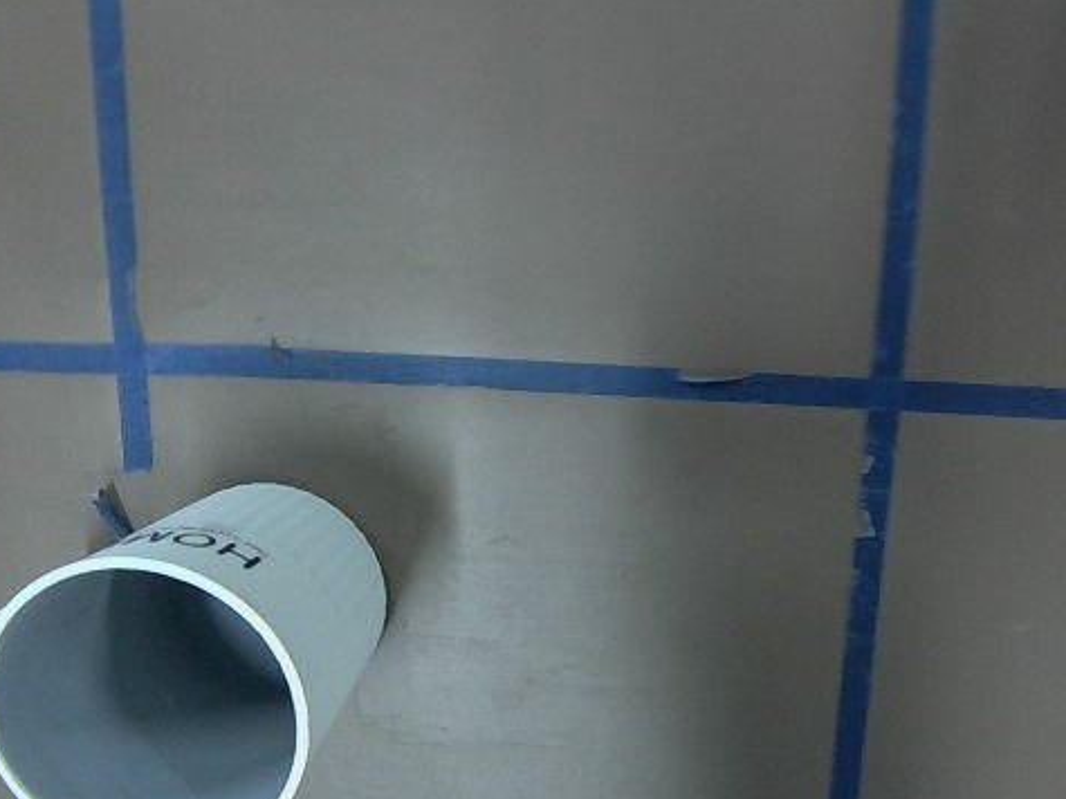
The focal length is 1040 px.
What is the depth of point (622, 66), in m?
0.306
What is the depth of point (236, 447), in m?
0.338
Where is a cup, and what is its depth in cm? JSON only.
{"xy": [176, 674], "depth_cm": 33.6}
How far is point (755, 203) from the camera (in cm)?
31.3
